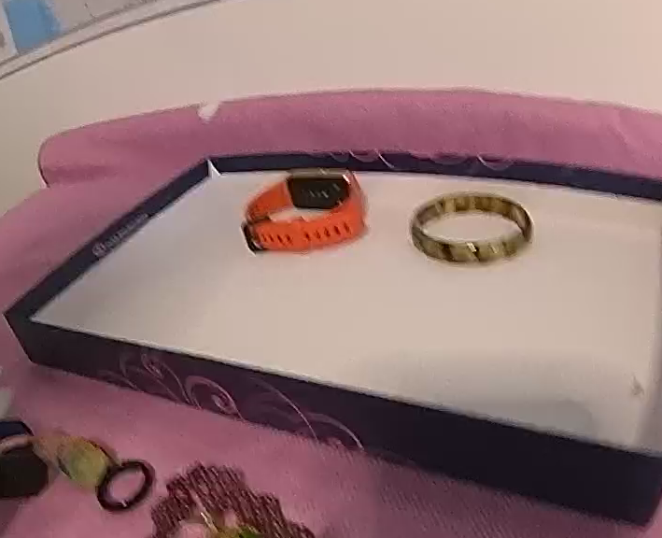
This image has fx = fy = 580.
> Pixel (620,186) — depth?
About 26.9 cm
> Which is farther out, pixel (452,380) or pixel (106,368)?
Pixel (106,368)
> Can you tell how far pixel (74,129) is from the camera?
About 60.4 cm
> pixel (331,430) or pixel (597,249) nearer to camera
Pixel (331,430)
